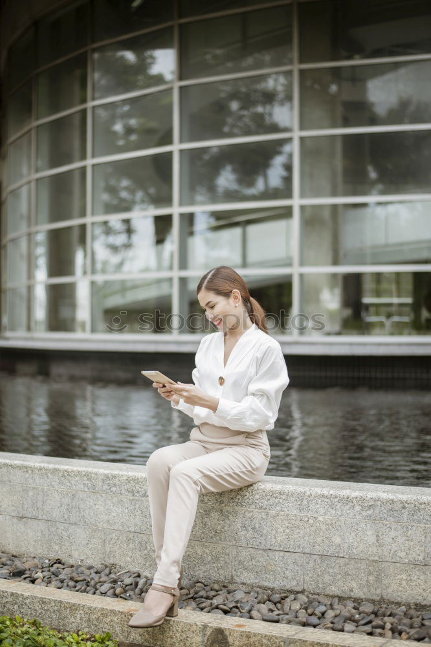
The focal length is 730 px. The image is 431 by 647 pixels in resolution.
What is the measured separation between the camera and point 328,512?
3.72m

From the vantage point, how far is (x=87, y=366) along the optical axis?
55.7ft

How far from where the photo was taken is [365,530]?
3650 millimetres

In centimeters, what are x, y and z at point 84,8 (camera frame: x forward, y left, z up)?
(1770, 319, 768)

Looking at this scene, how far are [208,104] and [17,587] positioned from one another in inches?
549

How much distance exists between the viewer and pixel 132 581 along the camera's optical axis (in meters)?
4.02

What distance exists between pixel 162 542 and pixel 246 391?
0.89 meters

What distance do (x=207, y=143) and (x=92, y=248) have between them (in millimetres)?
3830

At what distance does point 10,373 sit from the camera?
17.3 metres

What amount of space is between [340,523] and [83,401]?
808 cm

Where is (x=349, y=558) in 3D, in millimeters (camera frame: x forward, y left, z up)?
(3689, -678, -1193)

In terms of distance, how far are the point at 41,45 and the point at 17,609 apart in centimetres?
1789

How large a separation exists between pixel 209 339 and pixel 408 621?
178cm

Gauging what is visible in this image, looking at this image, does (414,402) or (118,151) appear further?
(118,151)

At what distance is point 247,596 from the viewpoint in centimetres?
379

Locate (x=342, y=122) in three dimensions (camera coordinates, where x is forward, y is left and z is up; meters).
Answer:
(15.47, -2.69, 4.27)

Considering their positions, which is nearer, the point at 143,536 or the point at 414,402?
the point at 143,536

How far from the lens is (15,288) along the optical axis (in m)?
20.4

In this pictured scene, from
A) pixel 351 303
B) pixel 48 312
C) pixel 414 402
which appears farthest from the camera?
pixel 48 312

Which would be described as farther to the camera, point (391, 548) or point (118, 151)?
point (118, 151)

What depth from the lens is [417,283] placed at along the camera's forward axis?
15.0m

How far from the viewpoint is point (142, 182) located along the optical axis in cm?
1702

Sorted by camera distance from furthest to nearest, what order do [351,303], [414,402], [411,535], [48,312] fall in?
1. [48,312]
2. [351,303]
3. [414,402]
4. [411,535]
